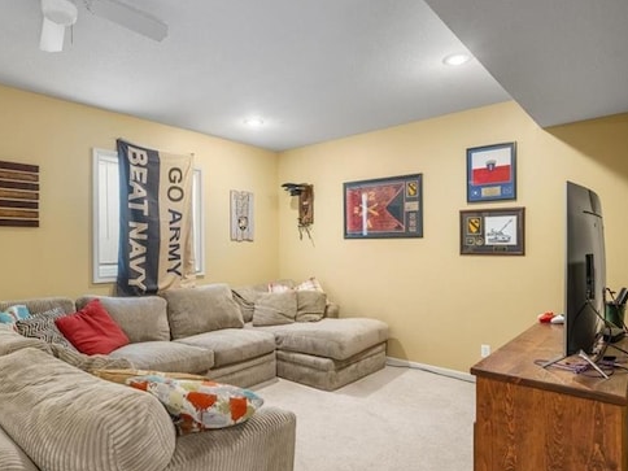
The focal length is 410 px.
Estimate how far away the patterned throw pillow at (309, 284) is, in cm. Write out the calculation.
Edge pixels: (295, 288), (324, 290)
True span ≈ 33.2 cm
Span in the image = sqrt((324 - 295)^2 + (290 - 288)^2) = 29 px
Depth = focal length * true span / span in the image = 410 * 33.2 / 29 = 469.4 cm
